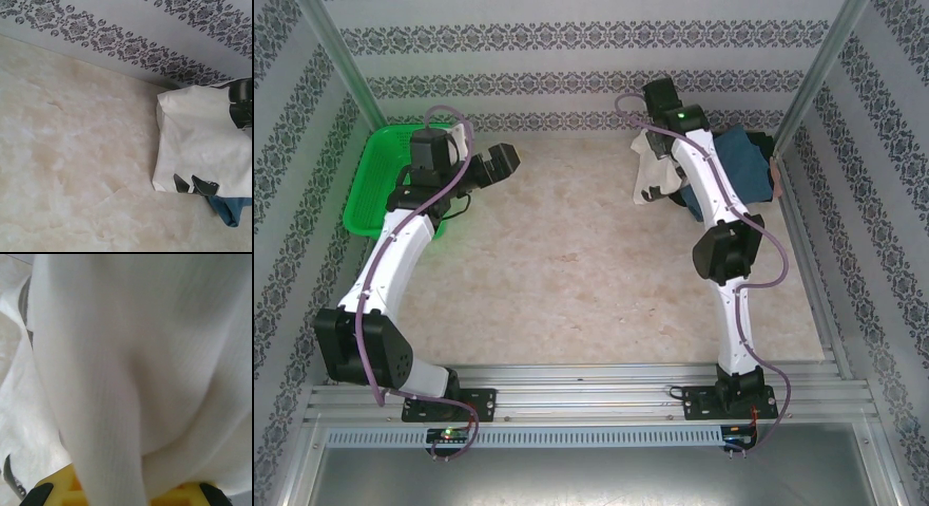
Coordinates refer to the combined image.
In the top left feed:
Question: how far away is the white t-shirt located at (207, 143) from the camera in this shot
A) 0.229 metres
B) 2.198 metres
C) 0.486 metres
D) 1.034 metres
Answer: C

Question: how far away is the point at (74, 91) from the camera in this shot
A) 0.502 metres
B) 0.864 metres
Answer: A

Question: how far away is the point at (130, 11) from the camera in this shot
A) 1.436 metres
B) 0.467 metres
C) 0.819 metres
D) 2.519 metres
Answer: B

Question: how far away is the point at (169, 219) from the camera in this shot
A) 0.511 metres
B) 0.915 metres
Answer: A

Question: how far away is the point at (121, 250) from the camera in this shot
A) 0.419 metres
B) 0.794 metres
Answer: A

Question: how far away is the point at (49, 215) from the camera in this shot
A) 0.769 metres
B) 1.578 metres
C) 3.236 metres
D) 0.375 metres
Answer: D

